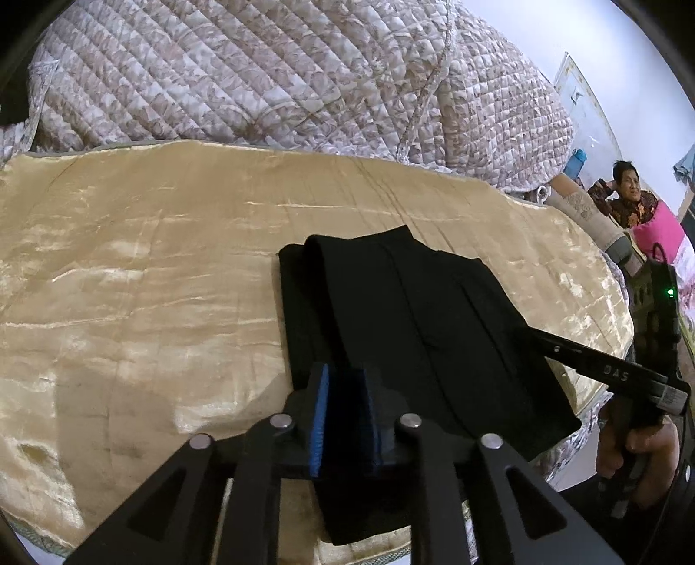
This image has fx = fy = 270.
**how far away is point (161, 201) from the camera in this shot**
Maybe 210 mm.

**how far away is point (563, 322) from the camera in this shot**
Maybe 261 mm.

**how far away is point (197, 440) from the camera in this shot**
Maybe 62 mm.

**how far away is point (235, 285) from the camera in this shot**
Maybe 173 mm.

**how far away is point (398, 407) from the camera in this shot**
Maybe 84 mm.

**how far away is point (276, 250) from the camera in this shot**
Maybe 208 mm.

